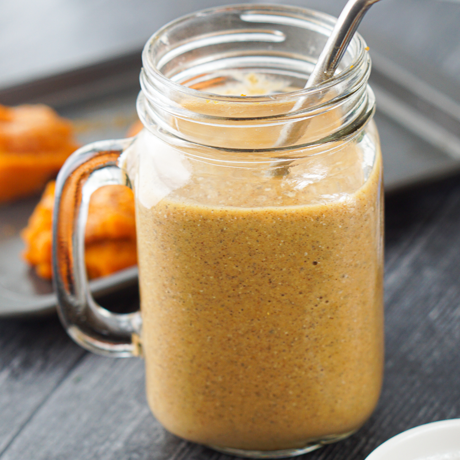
Please determine whether point (406, 277) is closer to the camera than the jar handle. Reply YES or NO.
NO
For this photo, is point (321, 108) or point (397, 379) closer to the camera? Use a full sentence.
When point (321, 108) and point (397, 379) are compared by distance to the camera, the closer is point (321, 108).
What's the distance from my viewpoint to point (281, 239)? Tell me briefly.
Point (281, 239) is at a depth of 26.7 centimetres.
What's the 3D distance the jar handle near (72, 252) to point (281, 239)? Use a full sentence.
The real-world distance between the jar handle near (72, 252) and point (281, 239) is approximately 8.6 centimetres.
I want to know how far point (397, 379) is from point (406, 277). Use a full sentence.
A string stretched from point (397, 379) to point (406, 277) would measure 5.9 centimetres.
